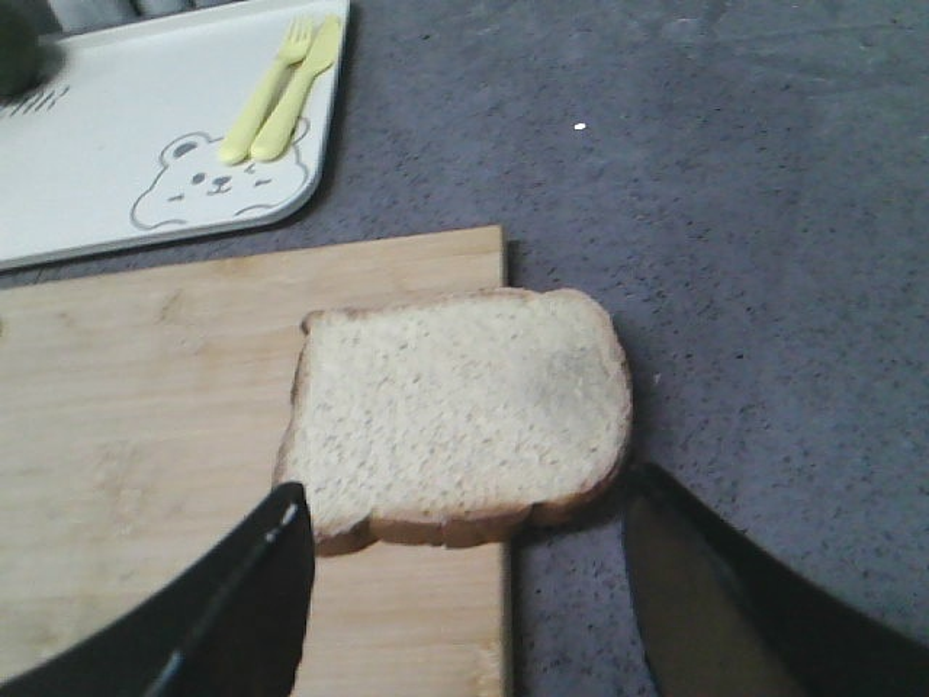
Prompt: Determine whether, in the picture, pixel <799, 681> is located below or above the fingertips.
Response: below

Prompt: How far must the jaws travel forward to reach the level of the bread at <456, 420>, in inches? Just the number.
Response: 5.8

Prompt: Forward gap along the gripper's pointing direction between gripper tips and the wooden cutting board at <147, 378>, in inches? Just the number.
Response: 8.4

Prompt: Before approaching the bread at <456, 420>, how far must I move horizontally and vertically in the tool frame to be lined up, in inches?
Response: 0.2 left, 2.3 down

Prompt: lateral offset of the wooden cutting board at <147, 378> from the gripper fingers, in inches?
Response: 6.1 left

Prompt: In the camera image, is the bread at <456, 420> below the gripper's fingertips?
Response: no

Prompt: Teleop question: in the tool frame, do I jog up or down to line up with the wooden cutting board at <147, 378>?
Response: down

